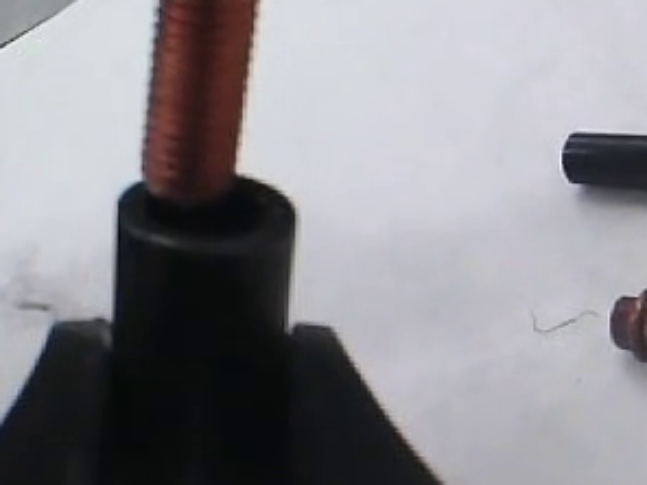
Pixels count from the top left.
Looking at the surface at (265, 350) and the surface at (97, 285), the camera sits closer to the surface at (265, 350).
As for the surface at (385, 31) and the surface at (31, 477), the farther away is the surface at (385, 31).
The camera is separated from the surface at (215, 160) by 10 cm.
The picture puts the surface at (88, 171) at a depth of 51 cm.
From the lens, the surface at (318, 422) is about 9 cm away.
